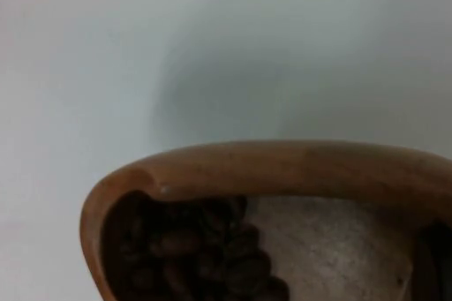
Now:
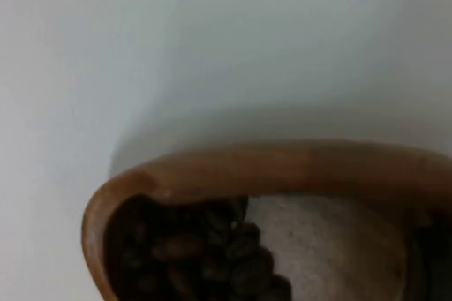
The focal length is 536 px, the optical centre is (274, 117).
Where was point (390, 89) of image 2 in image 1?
[372, 116]
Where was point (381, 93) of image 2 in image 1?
[366, 119]
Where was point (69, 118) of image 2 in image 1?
[134, 141]
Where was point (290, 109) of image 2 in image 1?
[298, 131]
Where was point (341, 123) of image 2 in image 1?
[336, 142]
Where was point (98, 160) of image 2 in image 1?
hidden
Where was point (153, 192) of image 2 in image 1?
moved
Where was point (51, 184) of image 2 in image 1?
hidden
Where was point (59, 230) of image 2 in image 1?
hidden
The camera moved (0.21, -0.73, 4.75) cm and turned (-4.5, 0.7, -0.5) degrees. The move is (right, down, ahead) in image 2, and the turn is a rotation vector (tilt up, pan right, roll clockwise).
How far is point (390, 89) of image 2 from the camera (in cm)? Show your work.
Match in image 1: (372, 116)
Lens distortion: small
With the camera's turn undone = (372, 116) rotated by (4.5, -0.7, 0.5) degrees = (366, 75)
Shift in x = 366 − 390 = -24 px
Pixels from centre = 366 − 274 = 92 px
Depth = (focal length × move right − pixels from centre × move ahead) ÷ shift = (536 × 0.21 − 92 × 4.75) ÷ (-24) = (112.56 − 437) ÷ (-24) = -324.44 ÷ (-24) = 13.5 cm
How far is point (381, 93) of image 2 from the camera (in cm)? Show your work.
Match in image 1: (366, 119)
Lens distortion: small
With the camera's turn undone = (366, 119) rotated by (4.5, -0.7, 0.5) degrees = (360, 78)
Shift in x = 360 − 381 = -21 px
Pixels from centre = 360 − 274 = 86 px
Depth = (focal length × move right − pixels from centre × move ahead) ÷ shift = (536 × 0.21 − 86 × 4.75) ÷ (-21) = (112.56 − 408.5) ÷ (-21) = -295.94 ÷ (-21) = 14.1 cm
